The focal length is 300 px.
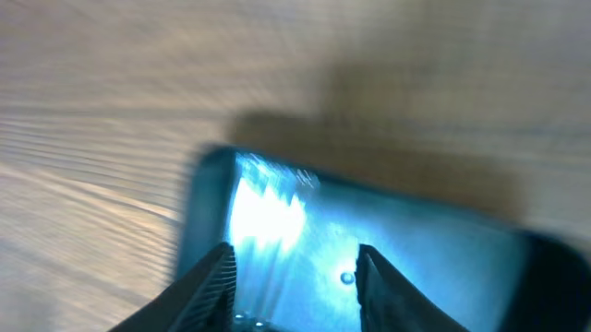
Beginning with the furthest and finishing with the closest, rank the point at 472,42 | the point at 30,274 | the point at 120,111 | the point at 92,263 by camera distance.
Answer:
1. the point at 30,274
2. the point at 92,263
3. the point at 120,111
4. the point at 472,42

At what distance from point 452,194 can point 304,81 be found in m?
0.104

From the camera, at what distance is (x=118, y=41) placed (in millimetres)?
211

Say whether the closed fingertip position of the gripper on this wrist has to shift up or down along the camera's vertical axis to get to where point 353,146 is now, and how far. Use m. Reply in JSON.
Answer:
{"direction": "up", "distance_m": 0.044}

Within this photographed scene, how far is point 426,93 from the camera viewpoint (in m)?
0.162

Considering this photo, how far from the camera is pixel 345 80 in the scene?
172mm

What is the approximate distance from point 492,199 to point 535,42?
8.0cm

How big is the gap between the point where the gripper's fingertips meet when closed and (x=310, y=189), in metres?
0.083

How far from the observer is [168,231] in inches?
8.48

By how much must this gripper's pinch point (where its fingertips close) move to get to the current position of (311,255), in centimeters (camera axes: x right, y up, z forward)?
(1.0, -2.3, 8.5)

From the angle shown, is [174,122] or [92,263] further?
[92,263]

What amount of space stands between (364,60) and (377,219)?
0.296 ft

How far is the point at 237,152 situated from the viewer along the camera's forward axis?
192 millimetres

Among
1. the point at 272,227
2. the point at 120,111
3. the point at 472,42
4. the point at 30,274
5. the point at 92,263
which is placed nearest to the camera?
the point at 472,42

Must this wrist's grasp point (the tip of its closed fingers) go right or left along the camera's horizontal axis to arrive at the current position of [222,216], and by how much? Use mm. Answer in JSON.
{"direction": "left", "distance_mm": 48}

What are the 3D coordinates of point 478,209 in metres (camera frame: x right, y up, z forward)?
(0.098, -0.022, 0.160)

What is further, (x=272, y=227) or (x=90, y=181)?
(x=90, y=181)

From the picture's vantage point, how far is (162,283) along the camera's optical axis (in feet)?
0.726

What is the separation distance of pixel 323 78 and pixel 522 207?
12.6 centimetres

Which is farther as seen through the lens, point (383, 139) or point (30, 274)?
point (30, 274)

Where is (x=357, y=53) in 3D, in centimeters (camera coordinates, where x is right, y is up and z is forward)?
(3.6, 6.5, 16.9)

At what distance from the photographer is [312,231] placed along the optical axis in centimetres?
18.2

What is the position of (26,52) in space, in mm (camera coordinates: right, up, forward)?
(-209, 91, 235)

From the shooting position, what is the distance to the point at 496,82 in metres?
0.153

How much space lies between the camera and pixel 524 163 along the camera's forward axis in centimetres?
15.3

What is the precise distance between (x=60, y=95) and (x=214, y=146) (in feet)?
0.452

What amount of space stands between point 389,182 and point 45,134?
262 mm
